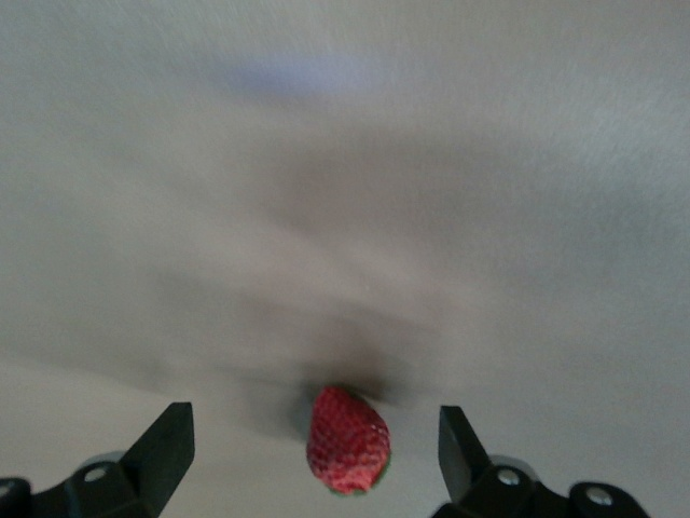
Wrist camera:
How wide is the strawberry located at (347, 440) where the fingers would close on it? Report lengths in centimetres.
About 3.0 cm, judging by the image.
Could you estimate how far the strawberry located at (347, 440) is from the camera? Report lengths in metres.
Estimated at 0.145 m.
